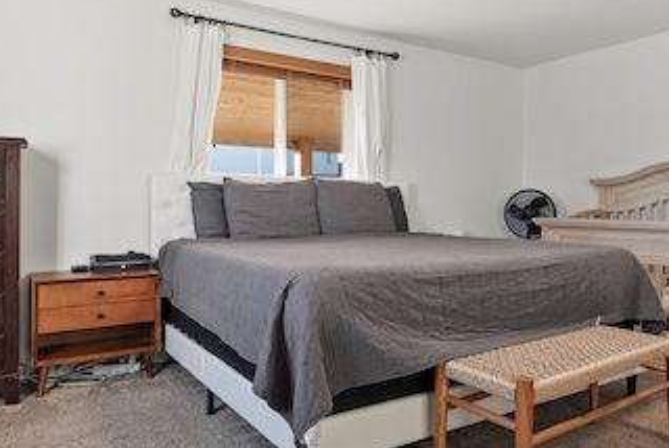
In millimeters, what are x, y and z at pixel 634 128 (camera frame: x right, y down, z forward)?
(2360, -743, 4188)

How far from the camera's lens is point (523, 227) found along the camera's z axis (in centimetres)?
473

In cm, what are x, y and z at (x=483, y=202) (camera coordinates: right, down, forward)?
(137, -20, 493)

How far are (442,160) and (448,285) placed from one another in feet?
9.47

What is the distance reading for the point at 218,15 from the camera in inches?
147

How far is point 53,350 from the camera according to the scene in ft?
10.1

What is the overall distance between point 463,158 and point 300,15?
6.05ft

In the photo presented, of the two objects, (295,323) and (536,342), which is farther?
(536,342)

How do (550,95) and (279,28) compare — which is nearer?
(279,28)

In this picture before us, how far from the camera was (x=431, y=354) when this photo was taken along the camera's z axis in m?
1.87

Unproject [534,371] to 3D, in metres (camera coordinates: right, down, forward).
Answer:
(0.63, 0.46, 1.68)

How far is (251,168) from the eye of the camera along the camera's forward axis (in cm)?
391

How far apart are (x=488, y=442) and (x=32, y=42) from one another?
3070 mm

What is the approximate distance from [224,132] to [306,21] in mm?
994

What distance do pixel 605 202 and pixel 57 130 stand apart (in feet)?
12.6

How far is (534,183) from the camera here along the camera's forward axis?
5067 millimetres

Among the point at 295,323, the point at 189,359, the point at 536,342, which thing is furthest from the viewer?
the point at 189,359

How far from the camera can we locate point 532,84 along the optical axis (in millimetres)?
5085

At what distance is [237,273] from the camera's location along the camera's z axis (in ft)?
7.19

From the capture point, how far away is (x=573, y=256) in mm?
2368

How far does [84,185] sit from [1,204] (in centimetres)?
62

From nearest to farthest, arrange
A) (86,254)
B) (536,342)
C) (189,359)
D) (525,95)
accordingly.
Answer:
(536,342) < (189,359) < (86,254) < (525,95)
